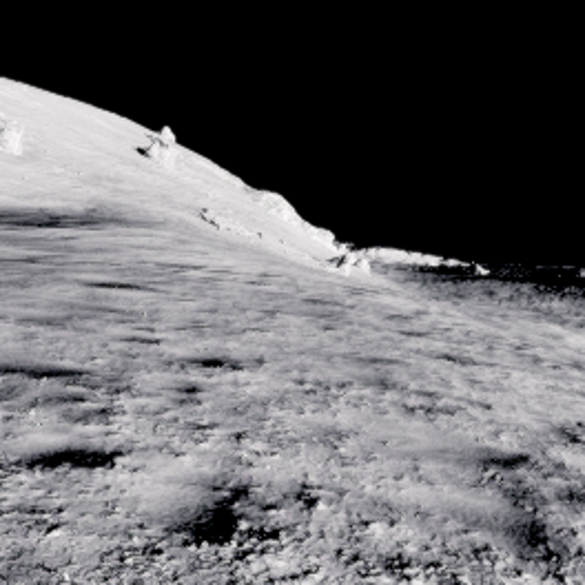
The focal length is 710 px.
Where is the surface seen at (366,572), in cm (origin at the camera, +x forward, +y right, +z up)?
(373, 35, -144)

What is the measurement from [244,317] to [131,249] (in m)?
10.5

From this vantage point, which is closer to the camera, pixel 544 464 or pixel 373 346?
pixel 544 464

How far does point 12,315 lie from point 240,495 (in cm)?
500

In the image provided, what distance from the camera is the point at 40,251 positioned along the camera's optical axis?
55.9ft

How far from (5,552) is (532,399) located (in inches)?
347

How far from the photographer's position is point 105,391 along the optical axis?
19.3 ft

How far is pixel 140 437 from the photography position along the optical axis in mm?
4941

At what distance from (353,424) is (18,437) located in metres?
3.24

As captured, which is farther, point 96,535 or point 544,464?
point 544,464

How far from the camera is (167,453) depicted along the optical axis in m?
4.76

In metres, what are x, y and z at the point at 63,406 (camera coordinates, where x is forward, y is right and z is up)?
(5.21, -1.77, -0.87)

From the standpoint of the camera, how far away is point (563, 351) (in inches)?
851

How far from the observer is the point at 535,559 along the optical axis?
4.47 m

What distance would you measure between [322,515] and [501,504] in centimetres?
168

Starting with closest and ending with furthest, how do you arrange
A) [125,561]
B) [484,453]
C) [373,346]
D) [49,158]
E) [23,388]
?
[125,561] → [23,388] → [484,453] → [373,346] → [49,158]

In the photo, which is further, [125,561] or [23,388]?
[23,388]

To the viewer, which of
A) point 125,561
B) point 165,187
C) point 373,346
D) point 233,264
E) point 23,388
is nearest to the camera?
point 125,561

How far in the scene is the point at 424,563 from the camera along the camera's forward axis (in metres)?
4.01

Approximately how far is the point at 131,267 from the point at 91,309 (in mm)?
6863

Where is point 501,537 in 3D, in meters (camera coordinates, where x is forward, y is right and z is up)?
(4.70, 1.28, -1.55)

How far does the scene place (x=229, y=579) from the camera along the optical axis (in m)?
3.29

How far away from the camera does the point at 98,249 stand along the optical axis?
65.5ft
